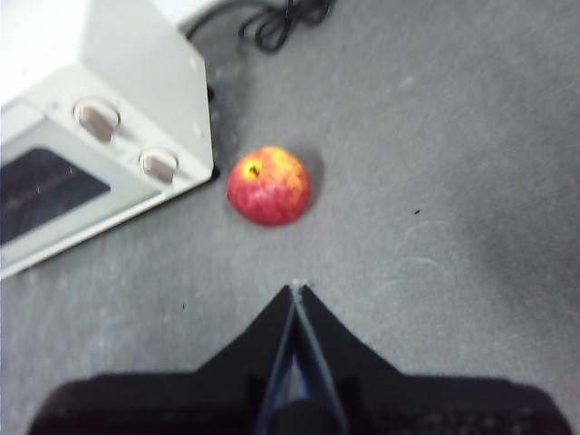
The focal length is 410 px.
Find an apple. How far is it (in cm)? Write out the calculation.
Location: (268, 181)
Edges: (241, 158), (298, 215)
Span in the image = sqrt((298 - 241)^2 + (215 - 158)^2) = 81 px
Actual span ≈ 7.6 cm
Distance = focal length * actual span / span in the image = 410 * 7.6 / 81 = 38.5 cm
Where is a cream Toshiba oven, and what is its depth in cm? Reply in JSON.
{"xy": [105, 117], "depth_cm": 34.9}
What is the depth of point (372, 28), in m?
0.473
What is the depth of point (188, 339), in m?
0.395
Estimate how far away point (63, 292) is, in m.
0.508
